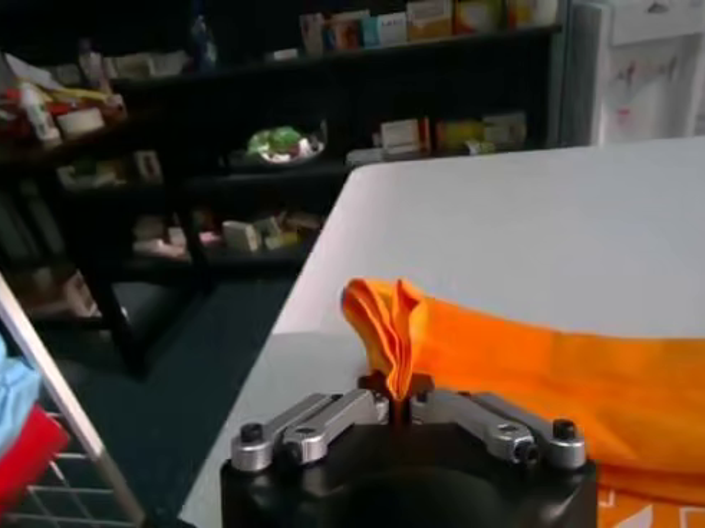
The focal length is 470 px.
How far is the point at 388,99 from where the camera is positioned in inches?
71.37

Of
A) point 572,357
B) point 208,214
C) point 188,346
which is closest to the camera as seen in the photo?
point 572,357

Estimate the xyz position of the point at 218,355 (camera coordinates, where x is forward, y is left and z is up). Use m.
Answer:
(1.591, 0.446, -0.305)

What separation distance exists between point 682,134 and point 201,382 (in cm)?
165.9

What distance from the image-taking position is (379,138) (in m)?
1.798

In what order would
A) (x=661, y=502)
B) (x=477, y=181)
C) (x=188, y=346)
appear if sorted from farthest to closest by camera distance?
(x=188, y=346), (x=477, y=181), (x=661, y=502)

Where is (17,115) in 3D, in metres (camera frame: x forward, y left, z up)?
(1.383, 0.961, 0.426)

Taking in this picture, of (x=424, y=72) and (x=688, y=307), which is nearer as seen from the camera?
(x=688, y=307)

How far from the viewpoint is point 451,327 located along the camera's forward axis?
0.898ft

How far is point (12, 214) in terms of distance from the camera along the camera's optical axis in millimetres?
2221

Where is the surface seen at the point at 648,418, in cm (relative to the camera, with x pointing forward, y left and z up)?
(23.9, -15.5, -8.1)

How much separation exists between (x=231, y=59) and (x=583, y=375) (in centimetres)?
192.7

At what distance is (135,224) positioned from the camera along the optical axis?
225.2 centimetres

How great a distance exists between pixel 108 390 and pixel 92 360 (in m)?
0.211

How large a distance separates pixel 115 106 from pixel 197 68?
34.8 centimetres

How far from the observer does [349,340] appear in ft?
1.052

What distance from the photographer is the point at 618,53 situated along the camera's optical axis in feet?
4.228

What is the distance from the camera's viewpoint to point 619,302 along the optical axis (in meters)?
0.308

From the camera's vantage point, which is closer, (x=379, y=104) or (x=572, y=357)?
(x=572, y=357)

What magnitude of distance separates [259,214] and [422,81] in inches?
34.55

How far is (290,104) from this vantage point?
1894mm

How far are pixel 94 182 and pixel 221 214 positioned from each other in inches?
21.40

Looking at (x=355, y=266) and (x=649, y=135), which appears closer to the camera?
(x=355, y=266)
